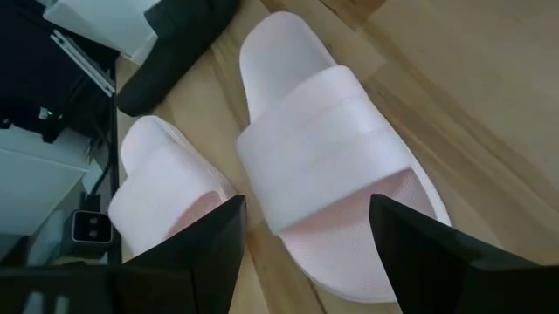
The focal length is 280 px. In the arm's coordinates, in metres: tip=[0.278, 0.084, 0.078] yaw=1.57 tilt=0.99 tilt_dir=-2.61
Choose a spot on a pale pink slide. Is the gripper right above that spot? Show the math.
Pale pink slide: at (325, 153)
Going straight down, the gripper lands at: (390, 237)
Gap right in the picture ≈ -0.010 m
Gap up in the picture ≈ 0.039 m
Picture right, in the arm's axes = (cos(yaw), sin(yaw)) = (cos(1.57), sin(1.57)) = (0.001, 1.000)
Picture up, in the arm's axes = (-sin(yaw), cos(yaw)) = (-1.000, 0.001)
Move = gap right * picture right + gap up * picture up = -0.010 * (0.001, 1.000) + 0.039 * (-1.000, 0.001) = (-0.039, -0.010) m
Target = tip + move = (0.278, 0.084) + (-0.039, -0.010) = (0.239, 0.074) m
Distance to move = sqrt((-0.039)^2 + (-0.010)^2) = 0.040 m
Lined up (within 0.02 m)? 0.040 >= 0.02, so no
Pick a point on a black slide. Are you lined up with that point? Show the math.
Black slide: at (189, 22)
Going straight down, the gripper lands at: (390, 237)
Gap right in the picture ≈ -0.187 m
Gap up in the picture ≈ 0.273 m
Picture right, in the arm's axes = (cos(yaw), sin(yaw)) = (cos(1.57), sin(1.57)) = (0.001, 1.000)
Picture up, in the arm's axes = (-sin(yaw), cos(yaw)) = (-1.000, 0.001)
Move = gap right * picture right + gap up * picture up = -0.187 * (0.001, 1.000) + 0.273 * (-1.000, 0.001) = (-0.273, -0.187) m
Target = tip + move = (0.278, 0.084) + (-0.273, -0.187) = (0.005, -0.103) m
Distance to move = sqrt((-0.273)^2 + (-0.187)^2) = 0.331 m
Lined up (within 0.02 m)? 0.331 >= 0.02, so no
